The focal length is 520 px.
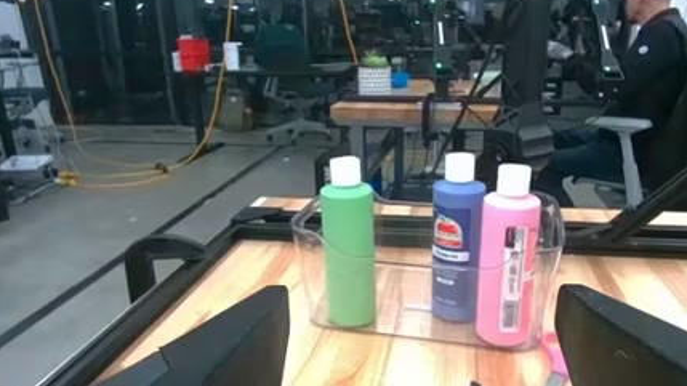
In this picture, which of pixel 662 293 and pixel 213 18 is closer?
pixel 662 293

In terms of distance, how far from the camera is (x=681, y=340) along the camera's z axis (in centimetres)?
7.3

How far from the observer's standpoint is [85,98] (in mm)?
5097

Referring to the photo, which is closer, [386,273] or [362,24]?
[386,273]

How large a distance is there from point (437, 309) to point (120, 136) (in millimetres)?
5090

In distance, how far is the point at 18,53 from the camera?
12.039 feet

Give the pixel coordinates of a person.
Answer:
(654, 53)

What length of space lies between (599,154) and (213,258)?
1.773 meters

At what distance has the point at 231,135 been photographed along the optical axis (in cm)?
505.8

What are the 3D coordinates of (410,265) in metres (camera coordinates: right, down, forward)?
(0.063, 0.067, 0.478)

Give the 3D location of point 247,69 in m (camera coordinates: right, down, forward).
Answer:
(-0.697, -0.904, 3.935)

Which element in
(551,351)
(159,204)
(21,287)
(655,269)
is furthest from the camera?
(159,204)

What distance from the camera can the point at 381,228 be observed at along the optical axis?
719 mm

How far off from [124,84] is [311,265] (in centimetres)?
506.2

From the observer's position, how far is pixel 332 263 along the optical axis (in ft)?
1.618

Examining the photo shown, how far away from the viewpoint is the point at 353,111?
1896mm

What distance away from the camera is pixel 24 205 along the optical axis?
11.678 ft

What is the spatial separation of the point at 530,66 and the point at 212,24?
456.0 cm
